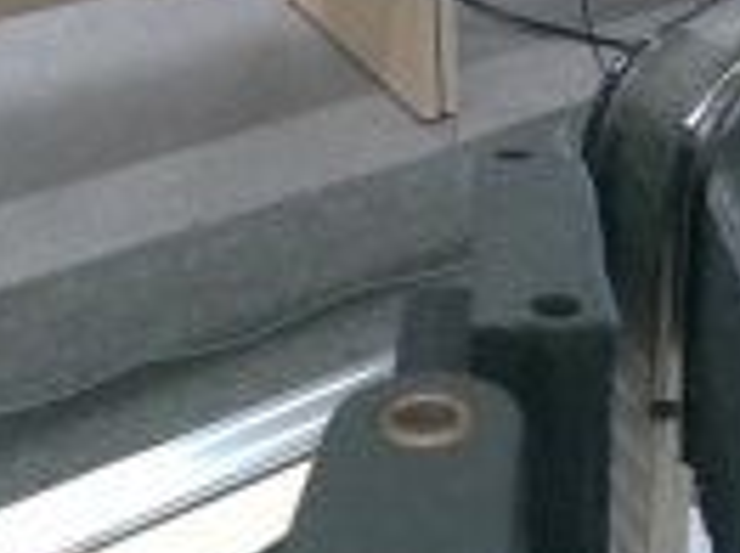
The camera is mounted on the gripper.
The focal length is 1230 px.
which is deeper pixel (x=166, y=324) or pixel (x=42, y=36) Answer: pixel (x=42, y=36)
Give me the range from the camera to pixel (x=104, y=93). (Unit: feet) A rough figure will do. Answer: 7
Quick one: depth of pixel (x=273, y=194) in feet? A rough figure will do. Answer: 6
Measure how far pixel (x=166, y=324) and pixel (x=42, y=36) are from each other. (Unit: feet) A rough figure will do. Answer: 3
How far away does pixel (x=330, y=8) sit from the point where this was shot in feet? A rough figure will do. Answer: 7
